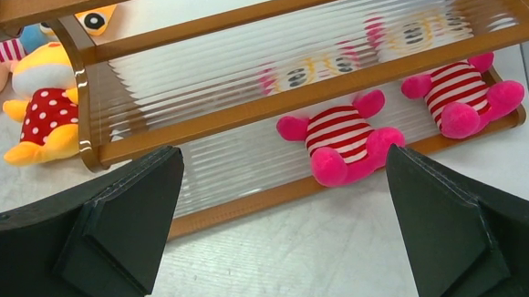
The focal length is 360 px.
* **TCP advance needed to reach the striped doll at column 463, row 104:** 7.0 inches
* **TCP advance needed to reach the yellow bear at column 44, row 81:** 9.6 inches
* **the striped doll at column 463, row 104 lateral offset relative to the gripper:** 8.1 inches right
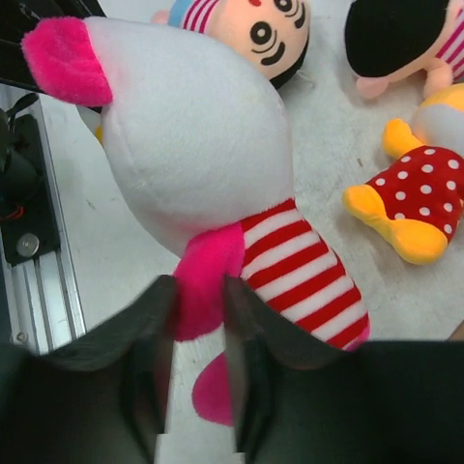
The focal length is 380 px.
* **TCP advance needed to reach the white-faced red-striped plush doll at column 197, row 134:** 1.1 inches
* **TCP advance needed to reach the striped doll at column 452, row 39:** 11.5 inches
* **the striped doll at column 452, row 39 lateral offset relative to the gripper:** 9.7 inches right
